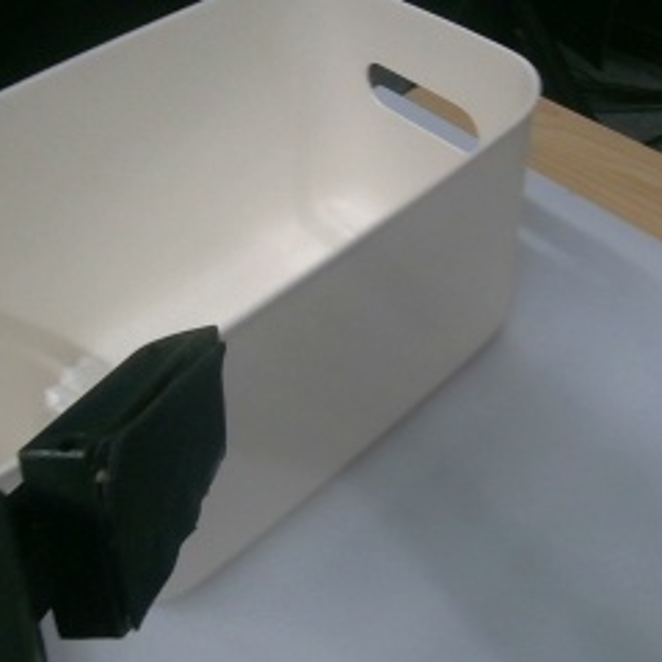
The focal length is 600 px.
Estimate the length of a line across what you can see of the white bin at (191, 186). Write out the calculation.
True size ≈ 22.7 cm
Opposite edges: (85, 57), (292, 505)
Size in the image = √((292 - 85)² + (505 - 57)²) = 494 px
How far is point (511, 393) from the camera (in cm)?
31.5
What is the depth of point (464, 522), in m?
0.277
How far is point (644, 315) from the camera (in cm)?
33.6
